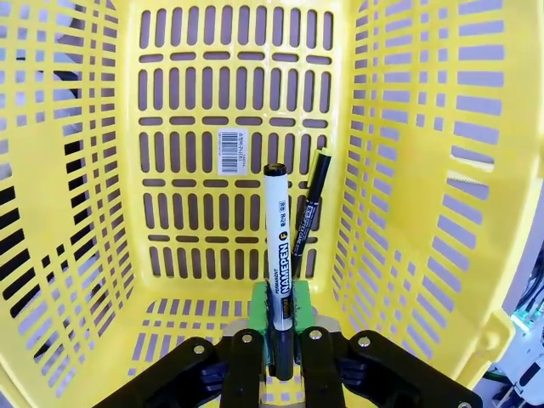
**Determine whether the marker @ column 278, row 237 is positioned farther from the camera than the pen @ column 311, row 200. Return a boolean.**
false

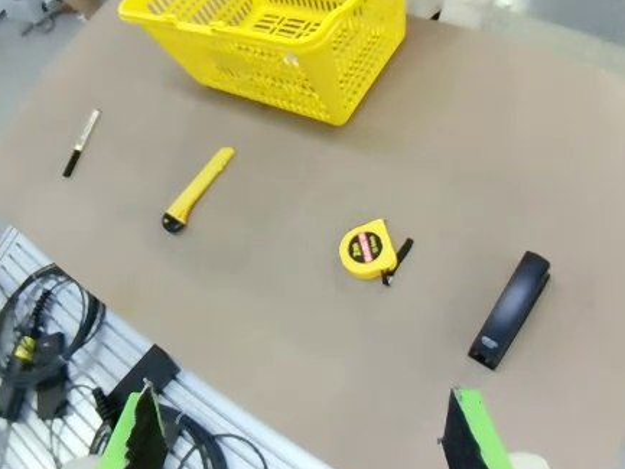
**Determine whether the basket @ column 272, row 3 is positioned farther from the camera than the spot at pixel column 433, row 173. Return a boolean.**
true

